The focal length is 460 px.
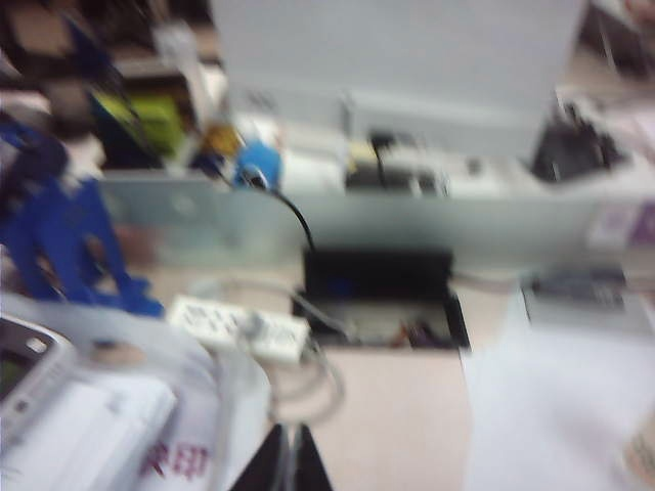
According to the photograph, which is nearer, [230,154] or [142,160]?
[142,160]

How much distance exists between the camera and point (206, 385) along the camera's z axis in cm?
58.9

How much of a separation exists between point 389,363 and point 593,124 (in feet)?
2.373

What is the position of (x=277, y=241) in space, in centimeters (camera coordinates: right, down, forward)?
(-9.3, -0.8, 73.8)

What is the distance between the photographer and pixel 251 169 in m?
0.927

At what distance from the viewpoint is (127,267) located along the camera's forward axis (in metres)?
0.776

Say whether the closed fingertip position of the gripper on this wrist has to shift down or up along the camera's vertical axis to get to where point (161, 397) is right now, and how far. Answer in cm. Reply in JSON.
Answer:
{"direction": "down", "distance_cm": 13.7}

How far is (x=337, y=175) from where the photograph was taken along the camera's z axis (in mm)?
902

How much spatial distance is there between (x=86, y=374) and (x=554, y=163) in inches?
34.41

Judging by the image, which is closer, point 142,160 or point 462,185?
point 142,160

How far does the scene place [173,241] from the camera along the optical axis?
29.13 inches

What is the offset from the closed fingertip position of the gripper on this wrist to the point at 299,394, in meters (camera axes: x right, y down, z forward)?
(-0.040, 0.158, 0.523)

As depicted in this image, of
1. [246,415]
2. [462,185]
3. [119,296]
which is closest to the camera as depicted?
[246,415]

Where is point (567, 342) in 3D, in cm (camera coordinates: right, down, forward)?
(34.0, 14.1, 68.8)

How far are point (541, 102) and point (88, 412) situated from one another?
0.733 metres

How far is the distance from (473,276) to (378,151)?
263 mm

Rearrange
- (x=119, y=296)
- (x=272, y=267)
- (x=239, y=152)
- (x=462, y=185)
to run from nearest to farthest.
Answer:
1. (x=119, y=296)
2. (x=272, y=267)
3. (x=462, y=185)
4. (x=239, y=152)

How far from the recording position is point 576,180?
89.4 centimetres

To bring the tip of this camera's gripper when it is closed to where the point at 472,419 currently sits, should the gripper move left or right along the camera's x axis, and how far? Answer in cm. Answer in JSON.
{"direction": "right", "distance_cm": 18.3}

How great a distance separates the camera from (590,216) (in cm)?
68.1

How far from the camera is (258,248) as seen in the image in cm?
75.2

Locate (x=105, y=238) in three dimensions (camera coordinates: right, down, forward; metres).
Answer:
(-0.329, -0.011, 0.668)

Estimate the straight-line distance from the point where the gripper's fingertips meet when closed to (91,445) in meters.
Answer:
0.486

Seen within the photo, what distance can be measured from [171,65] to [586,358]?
2.692ft

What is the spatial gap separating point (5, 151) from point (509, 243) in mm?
851

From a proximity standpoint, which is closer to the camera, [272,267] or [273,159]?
[272,267]

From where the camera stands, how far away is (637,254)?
2.377 ft
